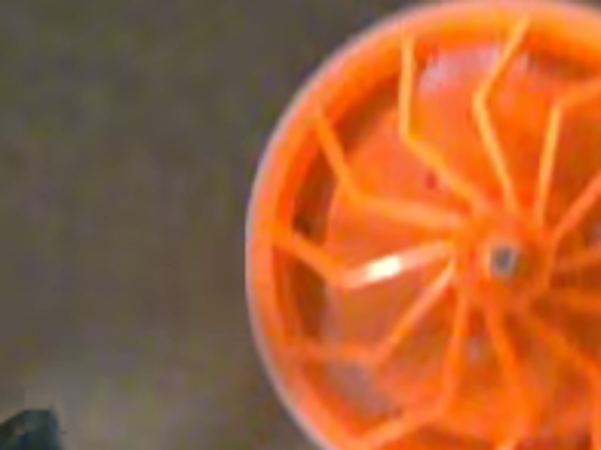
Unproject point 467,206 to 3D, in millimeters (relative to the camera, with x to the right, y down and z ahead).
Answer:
(16, -2, 94)

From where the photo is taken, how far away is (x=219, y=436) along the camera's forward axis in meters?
0.13

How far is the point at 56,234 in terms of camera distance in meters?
0.13

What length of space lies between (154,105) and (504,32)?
0.05 m

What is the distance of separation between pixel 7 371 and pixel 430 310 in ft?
0.20

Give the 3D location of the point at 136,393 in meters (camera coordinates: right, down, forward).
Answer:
(-0.019, 0.020, 0.129)

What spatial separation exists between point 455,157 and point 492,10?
0.052ft

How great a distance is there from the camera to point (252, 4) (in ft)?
0.41

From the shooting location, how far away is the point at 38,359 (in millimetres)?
132

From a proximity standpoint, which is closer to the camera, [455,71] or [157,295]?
[455,71]

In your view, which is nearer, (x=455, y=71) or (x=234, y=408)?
(x=455, y=71)

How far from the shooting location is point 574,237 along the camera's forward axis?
0.09 metres

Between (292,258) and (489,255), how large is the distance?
20mm

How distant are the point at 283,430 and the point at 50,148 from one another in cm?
4.6

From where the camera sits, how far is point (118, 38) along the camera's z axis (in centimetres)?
12.9

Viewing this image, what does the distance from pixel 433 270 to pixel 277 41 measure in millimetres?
44

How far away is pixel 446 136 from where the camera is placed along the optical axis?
9.6 cm

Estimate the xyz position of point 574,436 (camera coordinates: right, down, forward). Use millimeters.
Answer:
(27, 20, 97)

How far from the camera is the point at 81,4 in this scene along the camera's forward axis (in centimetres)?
13.0

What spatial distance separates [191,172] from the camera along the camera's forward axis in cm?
12.7
